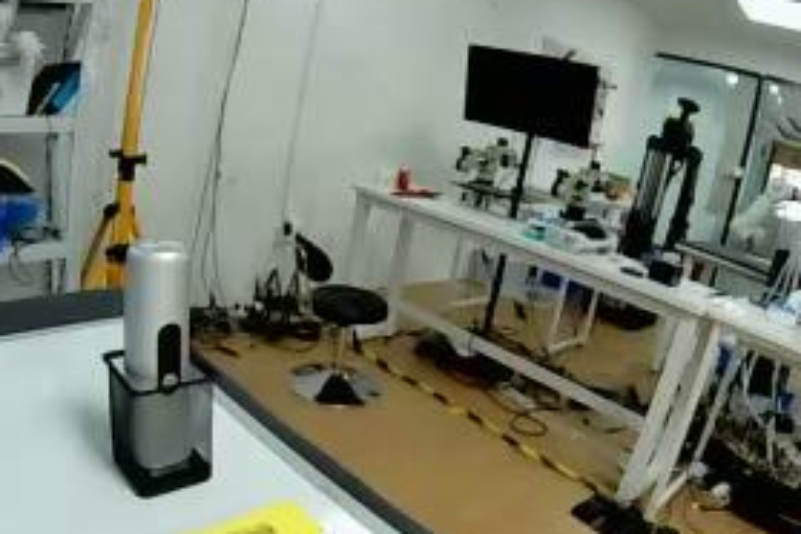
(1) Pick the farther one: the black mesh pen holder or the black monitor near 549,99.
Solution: black monitor
